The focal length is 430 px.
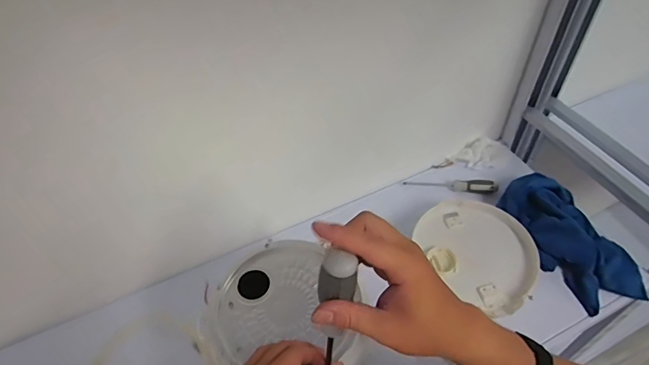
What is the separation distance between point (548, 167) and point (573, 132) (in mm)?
894

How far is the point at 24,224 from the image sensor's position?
69.1 cm

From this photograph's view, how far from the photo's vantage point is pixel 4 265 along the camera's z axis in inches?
26.76

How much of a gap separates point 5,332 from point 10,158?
0.272 m

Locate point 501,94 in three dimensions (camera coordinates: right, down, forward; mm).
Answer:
(377, -188, 917)

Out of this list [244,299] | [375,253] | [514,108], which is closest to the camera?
[375,253]

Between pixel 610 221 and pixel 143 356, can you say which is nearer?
pixel 143 356

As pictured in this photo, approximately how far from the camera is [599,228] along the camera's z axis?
1.670m

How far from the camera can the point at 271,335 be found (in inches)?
20.71

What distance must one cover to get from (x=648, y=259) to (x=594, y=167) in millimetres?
1041

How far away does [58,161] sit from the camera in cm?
72.4

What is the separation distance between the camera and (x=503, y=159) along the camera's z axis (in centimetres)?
94.7

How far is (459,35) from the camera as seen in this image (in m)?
0.874

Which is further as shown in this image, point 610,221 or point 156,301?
point 610,221

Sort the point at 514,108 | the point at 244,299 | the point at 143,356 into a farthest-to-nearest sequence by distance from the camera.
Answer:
the point at 514,108 → the point at 143,356 → the point at 244,299

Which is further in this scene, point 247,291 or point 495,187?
point 495,187

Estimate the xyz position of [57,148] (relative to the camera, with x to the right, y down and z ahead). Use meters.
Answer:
(-0.440, -0.057, 0.720)

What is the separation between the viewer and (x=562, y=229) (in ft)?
2.433

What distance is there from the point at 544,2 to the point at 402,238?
0.647 metres

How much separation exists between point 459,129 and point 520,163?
0.153 meters

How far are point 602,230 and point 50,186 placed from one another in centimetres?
180.3

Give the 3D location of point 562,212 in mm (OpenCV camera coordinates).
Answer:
(425, 54, 767)

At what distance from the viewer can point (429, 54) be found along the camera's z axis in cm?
91.9
